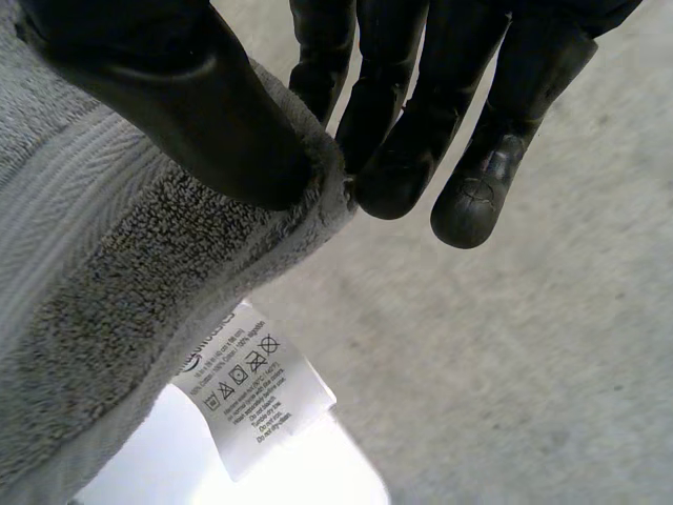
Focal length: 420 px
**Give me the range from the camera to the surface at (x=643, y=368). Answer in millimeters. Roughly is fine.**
578 millimeters

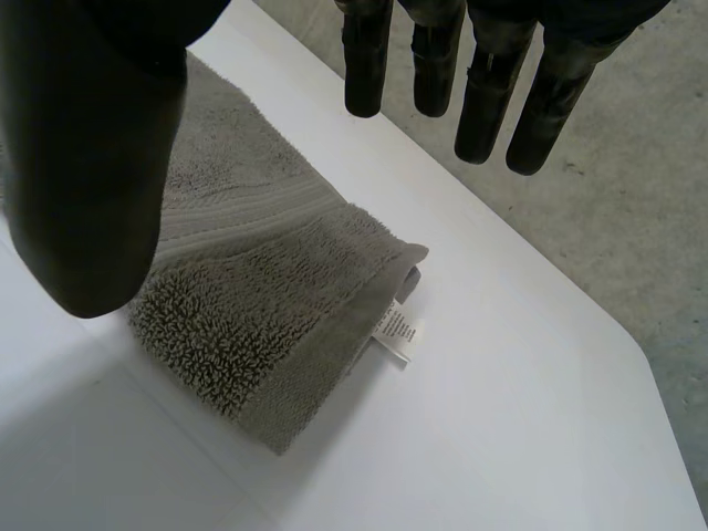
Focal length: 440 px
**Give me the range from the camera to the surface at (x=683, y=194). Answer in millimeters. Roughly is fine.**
516 millimeters

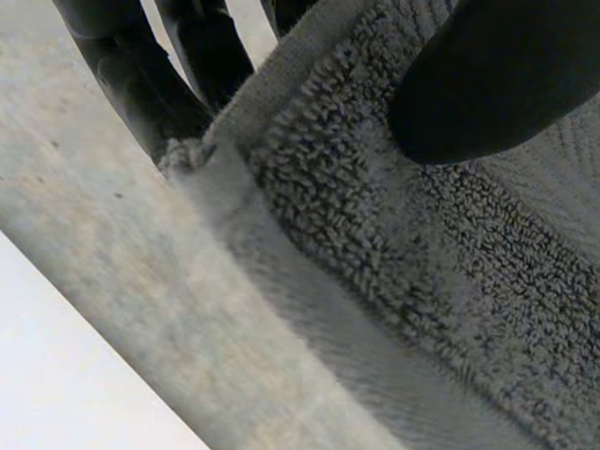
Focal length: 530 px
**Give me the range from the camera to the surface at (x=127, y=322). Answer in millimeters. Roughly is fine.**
643 millimeters

